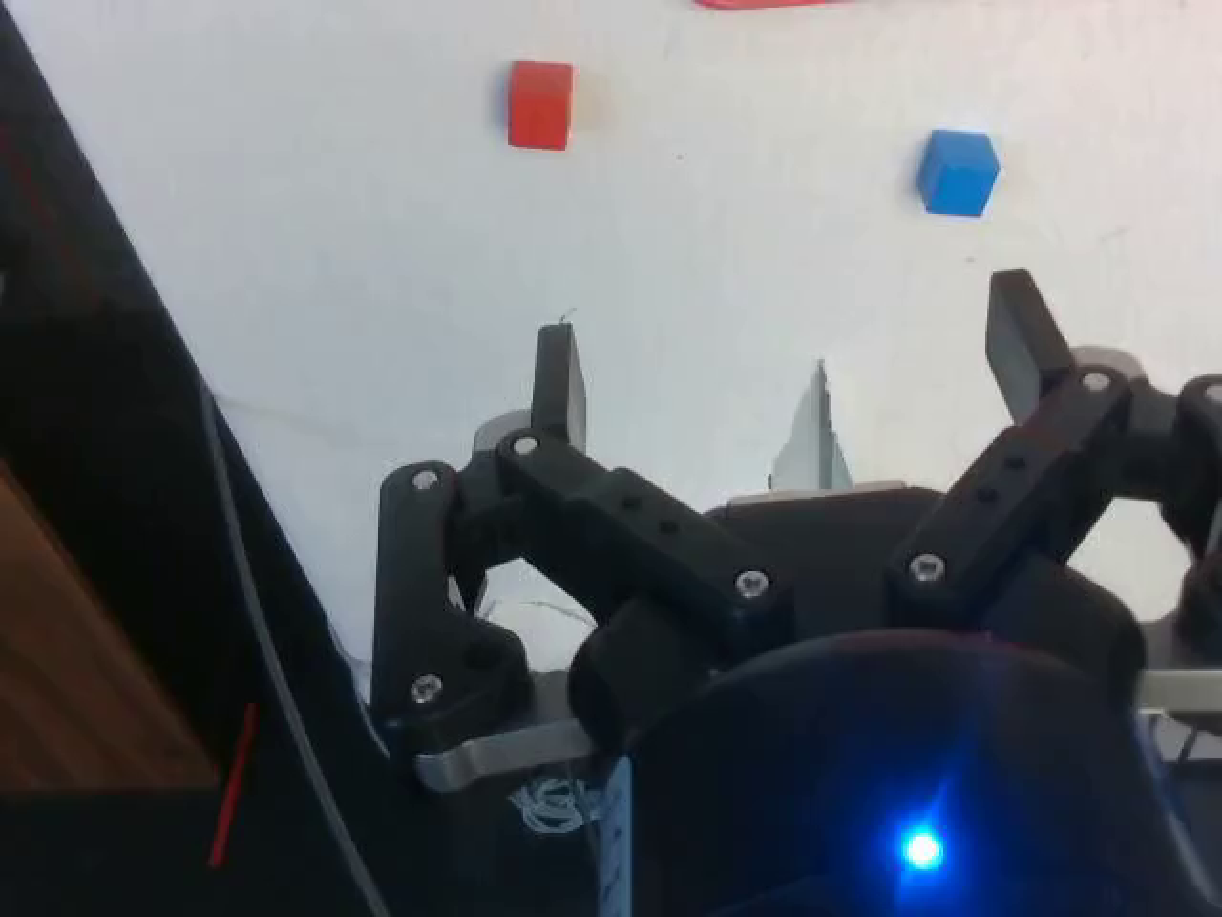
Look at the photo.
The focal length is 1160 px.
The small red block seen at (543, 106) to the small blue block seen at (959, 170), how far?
~20.4 cm.
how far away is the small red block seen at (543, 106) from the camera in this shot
~54.8 cm.
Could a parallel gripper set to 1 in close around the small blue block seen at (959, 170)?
No.
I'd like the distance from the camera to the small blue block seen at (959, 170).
~56.8 cm.
